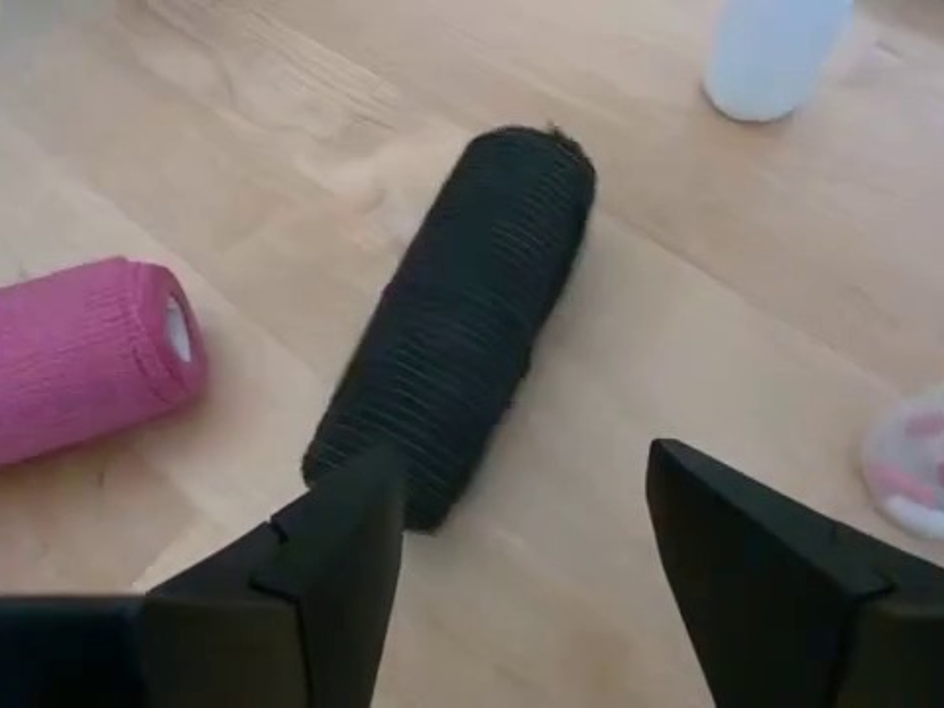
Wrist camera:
Question: Between the pink roll @ [42, 362] and the black oblong roll @ [441, 362], which sits closer to the robot's fingertips?
Answer: the black oblong roll

Question: Moving the small white round bottle @ [777, 32] horizontally to reach the pink roll @ [42, 362]: right or left?
Answer: left

Question: From the small white round bottle @ [777, 32], is the black oblong roll @ [441, 362] down or up in the frame?
Answer: down

